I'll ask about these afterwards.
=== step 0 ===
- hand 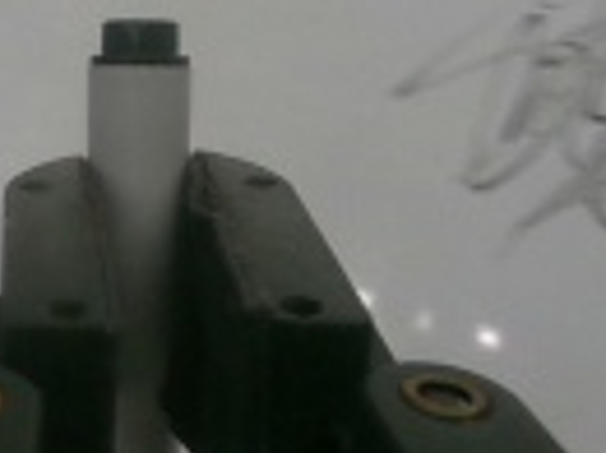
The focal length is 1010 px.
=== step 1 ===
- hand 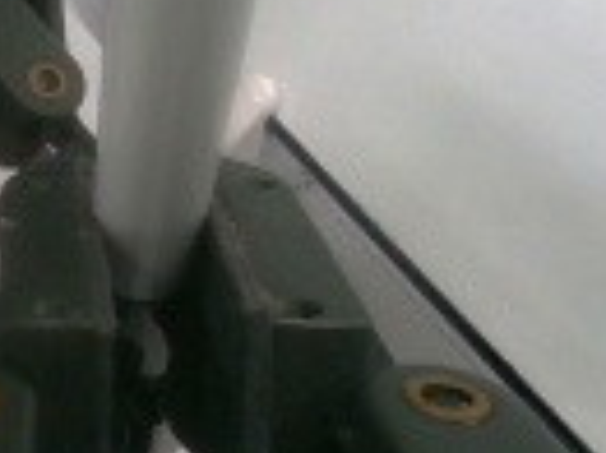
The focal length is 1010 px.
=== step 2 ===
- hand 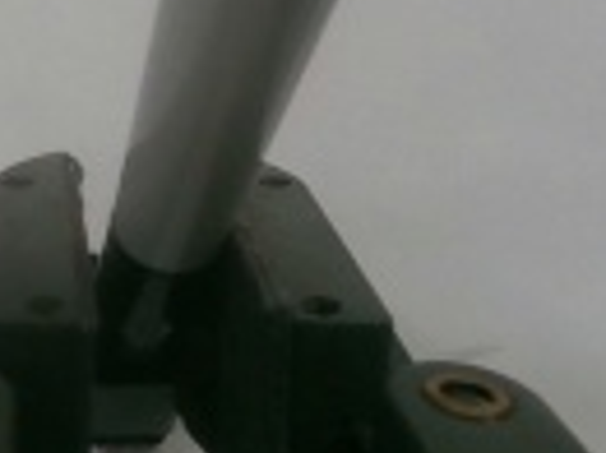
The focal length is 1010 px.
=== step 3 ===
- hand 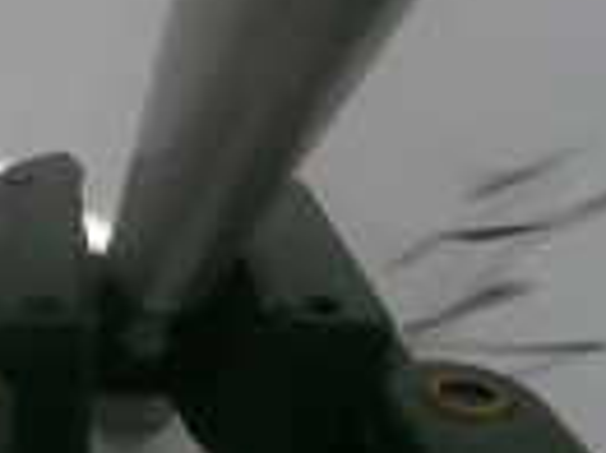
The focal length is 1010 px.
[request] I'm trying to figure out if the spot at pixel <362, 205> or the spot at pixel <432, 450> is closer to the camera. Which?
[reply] The spot at pixel <432, 450>.
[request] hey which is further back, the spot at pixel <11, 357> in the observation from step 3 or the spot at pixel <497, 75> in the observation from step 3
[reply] The spot at pixel <497, 75> in the observation from step 3.
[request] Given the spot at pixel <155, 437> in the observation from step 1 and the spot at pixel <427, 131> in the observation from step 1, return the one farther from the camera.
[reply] The spot at pixel <427, 131> in the observation from step 1.
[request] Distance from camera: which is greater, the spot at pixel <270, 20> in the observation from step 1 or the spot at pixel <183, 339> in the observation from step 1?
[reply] The spot at pixel <270, 20> in the observation from step 1.
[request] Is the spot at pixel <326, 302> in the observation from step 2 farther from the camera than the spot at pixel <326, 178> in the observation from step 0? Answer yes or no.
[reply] No.
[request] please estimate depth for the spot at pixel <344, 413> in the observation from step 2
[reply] 7.8 cm.
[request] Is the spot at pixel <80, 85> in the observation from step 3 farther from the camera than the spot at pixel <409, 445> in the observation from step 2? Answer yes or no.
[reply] Yes.
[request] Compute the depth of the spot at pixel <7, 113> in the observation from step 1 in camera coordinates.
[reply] 12.7 cm.
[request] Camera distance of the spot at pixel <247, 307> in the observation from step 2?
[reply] 8.3 cm.
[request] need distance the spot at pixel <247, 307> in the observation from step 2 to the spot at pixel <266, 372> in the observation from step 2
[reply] 0.6 cm.
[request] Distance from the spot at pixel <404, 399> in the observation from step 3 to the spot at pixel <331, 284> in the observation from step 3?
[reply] 1.2 cm.
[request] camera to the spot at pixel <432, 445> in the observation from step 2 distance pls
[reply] 7.0 cm.
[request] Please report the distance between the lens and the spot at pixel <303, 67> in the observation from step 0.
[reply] 21.8 cm.
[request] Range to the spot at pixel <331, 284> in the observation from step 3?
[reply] 8.4 cm.
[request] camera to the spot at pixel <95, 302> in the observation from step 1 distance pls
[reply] 7.8 cm.
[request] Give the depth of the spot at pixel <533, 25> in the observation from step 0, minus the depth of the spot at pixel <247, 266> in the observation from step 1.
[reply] 12.6 cm.
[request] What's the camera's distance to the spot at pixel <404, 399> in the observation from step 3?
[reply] 7.5 cm.
